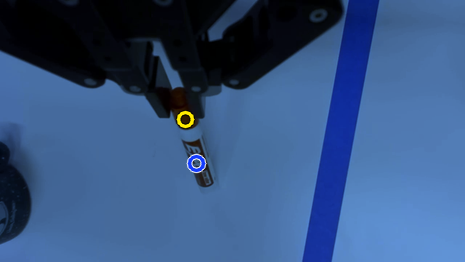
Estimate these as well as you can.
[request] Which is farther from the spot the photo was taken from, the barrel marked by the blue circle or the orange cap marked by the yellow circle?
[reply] The barrel.
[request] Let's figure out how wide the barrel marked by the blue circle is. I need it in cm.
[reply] 1.6cm.
